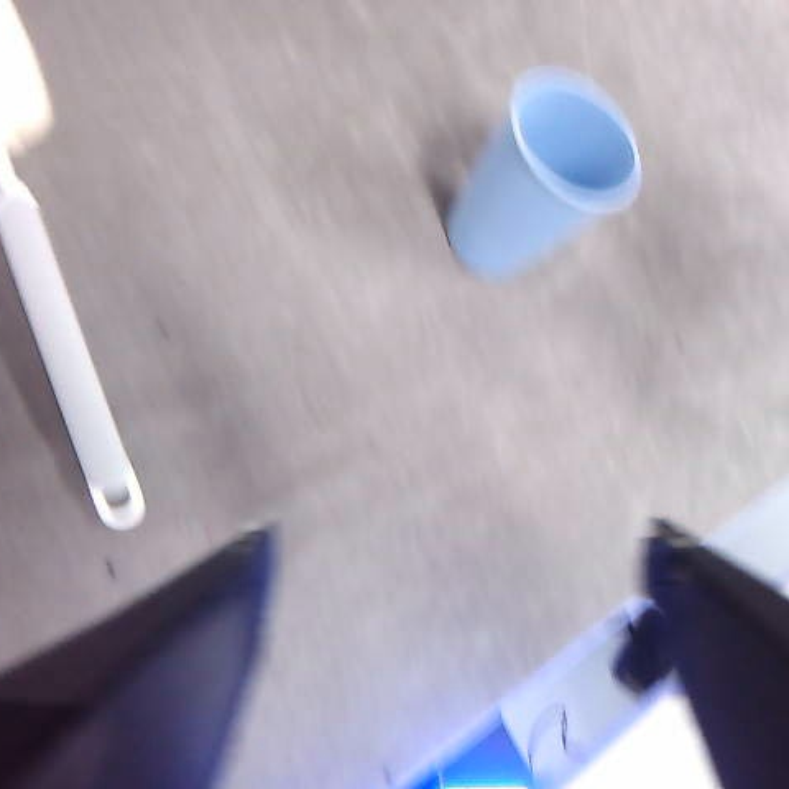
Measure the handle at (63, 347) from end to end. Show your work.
Physical span ≈ 17.2 cm
Opposite edges: (3, 180), (128, 528)
Apparent span = √((128 - 3)² + (528 - 180)²) = 370 px
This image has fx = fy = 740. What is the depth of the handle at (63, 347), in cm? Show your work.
Depth = focal length × physical span / apparent span = 740 × 17.2 / 370 = 34.4 cm
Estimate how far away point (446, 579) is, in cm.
39.5
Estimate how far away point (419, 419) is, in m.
0.424
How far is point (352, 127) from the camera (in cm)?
48.4
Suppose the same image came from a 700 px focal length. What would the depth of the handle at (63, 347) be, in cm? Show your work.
Depth = focal length × physical span / apparent span = 700 × 17.2 / 370 = 32.5 cm
